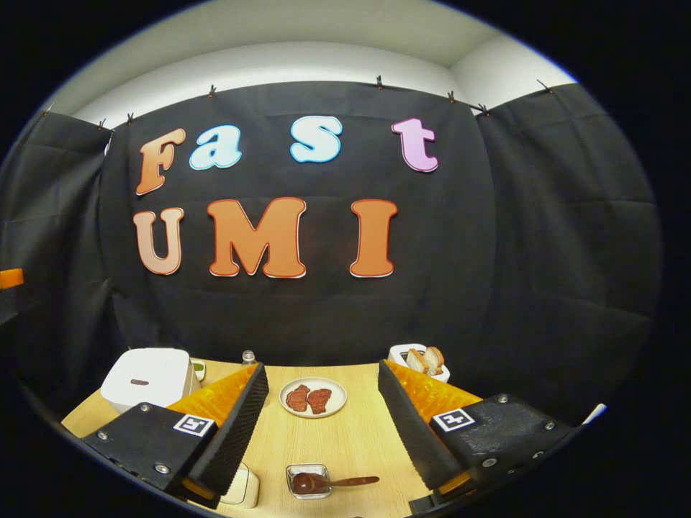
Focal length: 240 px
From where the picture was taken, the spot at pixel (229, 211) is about 74.4cm away.
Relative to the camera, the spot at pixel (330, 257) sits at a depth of 81.5cm.
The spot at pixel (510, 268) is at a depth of 77.7cm.
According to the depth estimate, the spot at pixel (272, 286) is 79.9cm from the camera.
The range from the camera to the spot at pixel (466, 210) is 86.5cm.
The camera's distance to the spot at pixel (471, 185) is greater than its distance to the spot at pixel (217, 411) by 78.7cm.
